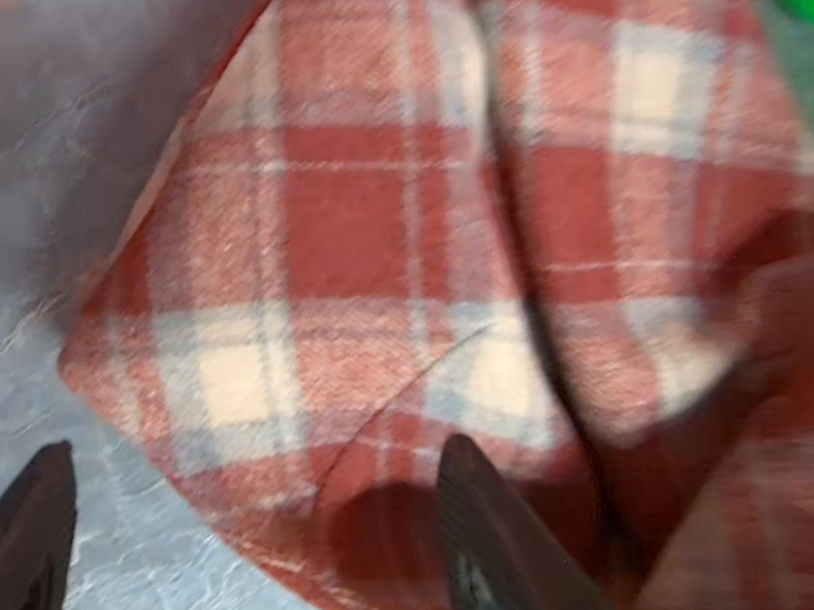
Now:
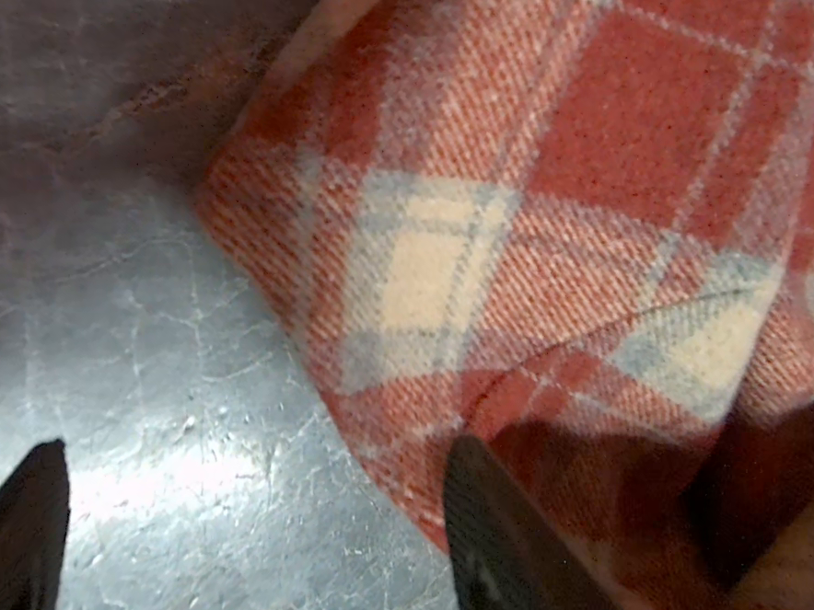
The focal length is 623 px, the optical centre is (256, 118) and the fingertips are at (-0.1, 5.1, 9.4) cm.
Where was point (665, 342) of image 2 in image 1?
[458, 387]
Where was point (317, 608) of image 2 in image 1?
out of view
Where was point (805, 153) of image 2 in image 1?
[478, 217]
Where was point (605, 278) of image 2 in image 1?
[383, 348]
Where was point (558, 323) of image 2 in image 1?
[368, 392]
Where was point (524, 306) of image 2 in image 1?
[334, 385]
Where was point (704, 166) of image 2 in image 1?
[411, 247]
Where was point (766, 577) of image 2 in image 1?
[650, 584]
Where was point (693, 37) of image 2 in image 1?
[359, 168]
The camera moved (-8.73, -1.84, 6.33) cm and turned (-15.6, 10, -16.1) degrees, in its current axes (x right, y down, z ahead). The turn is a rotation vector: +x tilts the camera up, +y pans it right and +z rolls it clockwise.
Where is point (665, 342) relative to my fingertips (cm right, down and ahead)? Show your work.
In image 1: (458, 387)
Lens distortion: small
With the camera's turn undone = (458, 387) rotated by (15.6, -10, 16.1) degrees = (282, 225)
Parallax in x = 282 - 665 = -383 px
Pixels from centre = 282 - 256 = 26 px
Depth = (focal length · move right - pixels from centre · move ahead) / parallax = (623 · (-8.73) - 26 · 6.33) / (-383) = (-5438.79 - 164.58) / (-383) = -5603.37 / (-383) = 14.6 cm
Right of the camera ≈ 9.6 cm
Down from the camera ≈ 4.9 cm
From the fingertips = (right, down, depth) - fingertips = (9.6, 4.9, 14.6) - (-0.1, 5.1, 9.4) = (9.7, -0.2, 5.2) cm
Would the fingertips close on that exact spot? no
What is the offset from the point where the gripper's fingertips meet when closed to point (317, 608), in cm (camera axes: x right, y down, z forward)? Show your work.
In image 1: out of view, so can't triangulate
Depth ≈ 16.1 cm
Right of the camera ≈ 1.6 cm
Down from the camera ≈ 11.9 cm
From the fingertips = (right, down, depth) - fingertips = (1.6, 11.9, 16.1) - (-0.1, 5.1, 9.4) = (1.7, 6.8, 6.7) cm
Would the fingertips close on that exact spot? no
